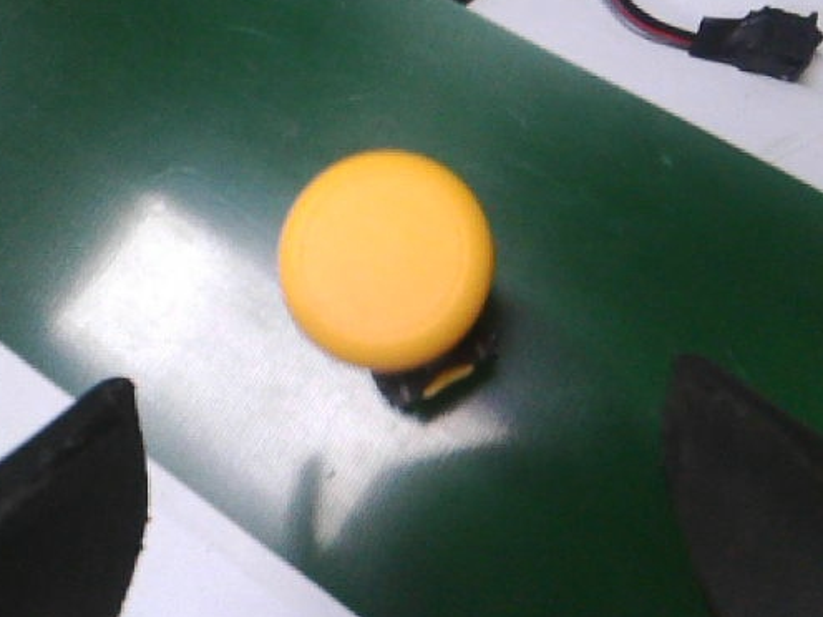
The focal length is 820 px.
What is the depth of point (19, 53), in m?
0.243
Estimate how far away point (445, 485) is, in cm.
19.7
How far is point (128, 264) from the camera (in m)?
0.220
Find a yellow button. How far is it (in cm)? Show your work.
Pixel: (387, 239)
Edge pixels: (310, 183), (463, 336)
Span in the image = √((463 − 310)² + (336 − 183)²) = 216 px
True span ≈ 4.0 cm
Depth = focal length × true span ÷ span in the image = 820 × 4.0 ÷ 216 = 15.2 cm
